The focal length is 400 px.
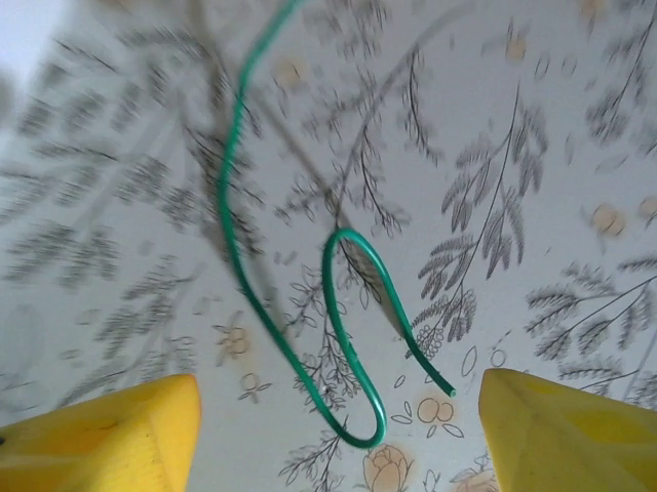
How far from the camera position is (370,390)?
0.459 feet

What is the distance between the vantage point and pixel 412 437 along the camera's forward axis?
0.14 meters

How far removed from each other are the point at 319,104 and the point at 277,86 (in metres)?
0.02

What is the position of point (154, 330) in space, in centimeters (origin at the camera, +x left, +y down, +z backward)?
(6.0, 2.8, -13.4)

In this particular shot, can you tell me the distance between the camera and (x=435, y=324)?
14.5 centimetres

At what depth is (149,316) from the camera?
13.4 cm

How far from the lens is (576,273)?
0.497 feet

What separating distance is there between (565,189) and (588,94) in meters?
0.04

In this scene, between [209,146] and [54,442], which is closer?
[54,442]

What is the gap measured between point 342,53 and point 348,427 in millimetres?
134

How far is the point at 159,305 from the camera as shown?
0.13 m

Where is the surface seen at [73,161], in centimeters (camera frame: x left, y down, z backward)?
(8.7, -2.9, -13.4)

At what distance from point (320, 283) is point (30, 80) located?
0.12 meters

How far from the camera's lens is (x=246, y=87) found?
141 millimetres

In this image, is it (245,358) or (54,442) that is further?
(245,358)

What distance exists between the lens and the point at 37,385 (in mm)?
129
